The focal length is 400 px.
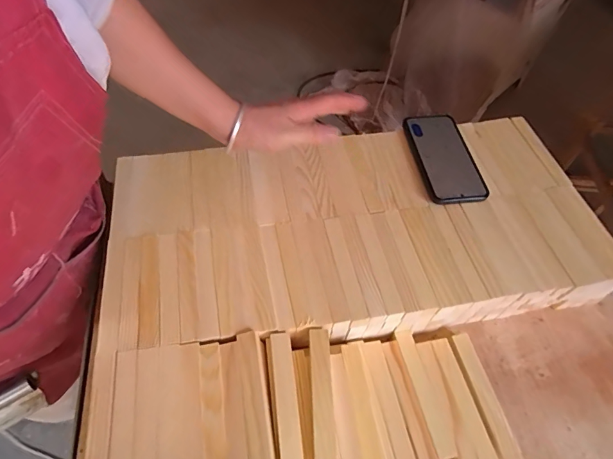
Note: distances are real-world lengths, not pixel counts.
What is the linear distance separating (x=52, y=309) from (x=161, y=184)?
0.20 metres

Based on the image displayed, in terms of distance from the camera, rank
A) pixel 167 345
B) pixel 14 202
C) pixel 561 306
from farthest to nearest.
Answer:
pixel 561 306 → pixel 167 345 → pixel 14 202

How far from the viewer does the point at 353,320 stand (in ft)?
1.43

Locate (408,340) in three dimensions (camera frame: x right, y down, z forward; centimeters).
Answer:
(12.5, 13.6, 48.7)

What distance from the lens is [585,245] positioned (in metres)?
0.51

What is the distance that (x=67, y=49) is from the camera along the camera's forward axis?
0.802 ft

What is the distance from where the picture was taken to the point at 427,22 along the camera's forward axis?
65.15 inches

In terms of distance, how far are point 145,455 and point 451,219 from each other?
43.3cm

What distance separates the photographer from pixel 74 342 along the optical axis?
23.34 inches

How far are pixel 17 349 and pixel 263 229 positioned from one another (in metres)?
0.32

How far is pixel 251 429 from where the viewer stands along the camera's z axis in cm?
36.8

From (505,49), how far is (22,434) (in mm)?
2084

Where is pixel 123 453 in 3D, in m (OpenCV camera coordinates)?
(-0.166, 0.204, 0.353)

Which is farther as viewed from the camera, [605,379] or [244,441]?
[605,379]

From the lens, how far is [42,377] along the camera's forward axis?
1.813 feet

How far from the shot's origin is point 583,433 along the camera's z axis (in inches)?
17.54

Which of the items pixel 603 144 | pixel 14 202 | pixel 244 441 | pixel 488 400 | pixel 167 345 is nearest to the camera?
pixel 14 202

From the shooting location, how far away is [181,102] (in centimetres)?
43.2

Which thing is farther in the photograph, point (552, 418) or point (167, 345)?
point (552, 418)

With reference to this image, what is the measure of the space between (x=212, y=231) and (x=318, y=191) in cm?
14.8

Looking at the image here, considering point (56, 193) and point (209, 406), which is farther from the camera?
point (209, 406)

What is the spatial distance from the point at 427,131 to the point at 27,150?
19.77 inches

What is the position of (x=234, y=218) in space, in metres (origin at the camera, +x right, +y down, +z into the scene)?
(-0.092, -0.013, 0.507)
